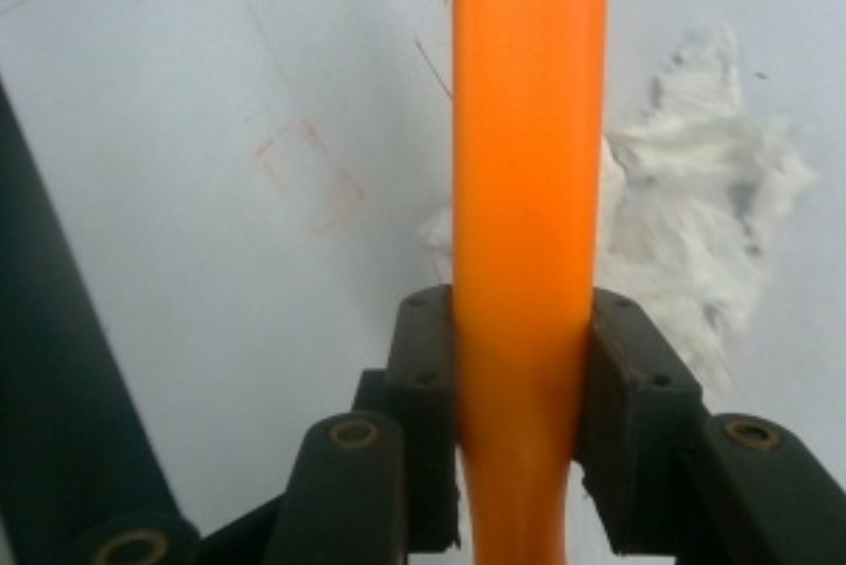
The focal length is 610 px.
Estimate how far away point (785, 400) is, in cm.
21.2
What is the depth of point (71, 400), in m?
0.282
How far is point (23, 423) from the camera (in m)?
0.287
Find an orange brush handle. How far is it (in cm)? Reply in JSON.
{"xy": [529, 23], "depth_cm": 8.1}
